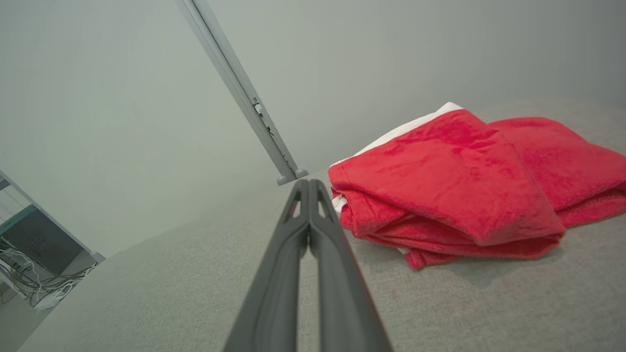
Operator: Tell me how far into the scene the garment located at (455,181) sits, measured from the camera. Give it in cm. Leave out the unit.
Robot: 18.7
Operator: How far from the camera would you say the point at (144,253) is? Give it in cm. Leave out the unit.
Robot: 49.3
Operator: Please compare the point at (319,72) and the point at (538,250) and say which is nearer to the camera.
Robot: point at (538,250)
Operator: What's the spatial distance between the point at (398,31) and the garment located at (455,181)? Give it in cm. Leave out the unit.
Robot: 53.5
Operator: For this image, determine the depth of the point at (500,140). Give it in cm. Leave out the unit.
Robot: 20.8
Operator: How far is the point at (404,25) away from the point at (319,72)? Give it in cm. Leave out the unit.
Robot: 22.9
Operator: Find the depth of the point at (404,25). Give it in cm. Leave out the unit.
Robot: 57.0
